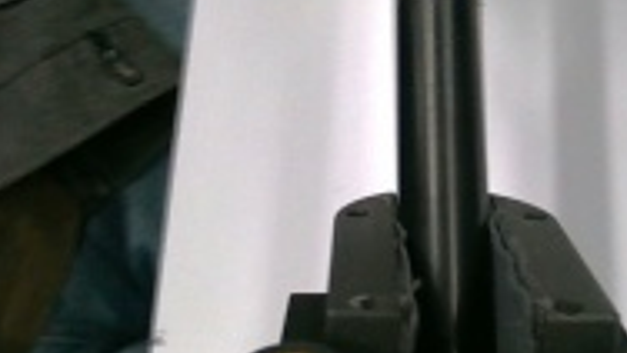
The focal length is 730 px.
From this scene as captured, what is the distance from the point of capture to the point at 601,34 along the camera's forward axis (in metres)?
0.188

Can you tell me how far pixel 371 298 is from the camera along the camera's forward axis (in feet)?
0.246

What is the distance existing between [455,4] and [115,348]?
0.254m

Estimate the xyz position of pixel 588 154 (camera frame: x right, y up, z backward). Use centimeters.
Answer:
(6.9, 0.5, -17.6)

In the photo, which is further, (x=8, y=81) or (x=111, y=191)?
(x=111, y=191)

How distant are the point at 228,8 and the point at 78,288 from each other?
0.467 feet

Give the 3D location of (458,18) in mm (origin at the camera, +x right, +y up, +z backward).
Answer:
(18, 20, -91)

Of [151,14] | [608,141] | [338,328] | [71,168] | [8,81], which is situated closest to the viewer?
[338,328]

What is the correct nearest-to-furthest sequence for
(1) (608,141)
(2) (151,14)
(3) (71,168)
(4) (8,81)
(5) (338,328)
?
(5) (338,328)
(1) (608,141)
(4) (8,81)
(3) (71,168)
(2) (151,14)

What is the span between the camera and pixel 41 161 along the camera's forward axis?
0.826 feet

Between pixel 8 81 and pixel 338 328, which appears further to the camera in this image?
pixel 8 81

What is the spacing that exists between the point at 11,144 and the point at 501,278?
0.696ft

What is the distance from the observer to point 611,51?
0.609 ft

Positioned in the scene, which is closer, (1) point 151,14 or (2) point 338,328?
(2) point 338,328

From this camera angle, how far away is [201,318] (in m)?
0.179

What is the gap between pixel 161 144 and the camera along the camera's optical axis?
304mm

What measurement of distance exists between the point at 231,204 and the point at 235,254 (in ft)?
0.044

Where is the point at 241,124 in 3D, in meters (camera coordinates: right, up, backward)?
(-0.019, 0.014, -0.198)

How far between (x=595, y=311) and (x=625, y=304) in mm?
103

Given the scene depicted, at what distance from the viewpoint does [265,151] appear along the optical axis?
0.634 ft

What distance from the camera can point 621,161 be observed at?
17.4cm

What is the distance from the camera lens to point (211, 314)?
7.03 inches

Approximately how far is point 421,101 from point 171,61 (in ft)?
0.677
